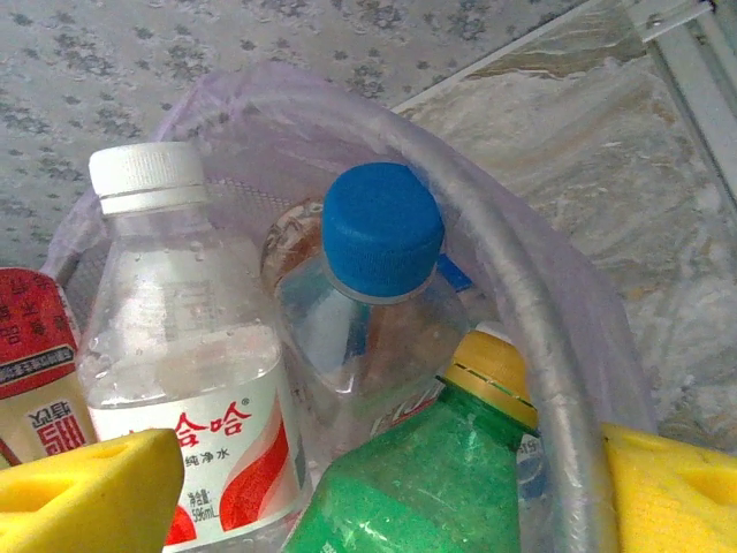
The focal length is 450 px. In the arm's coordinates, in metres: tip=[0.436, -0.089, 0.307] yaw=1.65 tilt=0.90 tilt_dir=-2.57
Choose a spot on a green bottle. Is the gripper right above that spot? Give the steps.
Green bottle: at (439, 484)
Where the gripper would land: (416, 443)
Error right in the picture ≈ 0.005 m
Error up in the picture ≈ -0.008 m
Picture right, in the arm's axes = (cos(yaw), sin(yaw)) = (cos(1.65), sin(1.65)) = (-0.079, 0.997)
Picture up, in the arm's axes = (-sin(yaw), cos(yaw)) = (-0.997, -0.079)
Move = error right · picture right + error up · picture up = 0.005 · (-0.079, 0.997) + (-0.008) · (-0.997, -0.079) = (0.008, 0.006) m
New position = tip + move = (0.436, -0.089) + (0.008, 0.006) = (0.444, -0.083) m
Distance to move = √(0.008² + 0.006²) = 0.010 m
Lined up (within 0.02 m)? 0.010 < 0.02, so yes
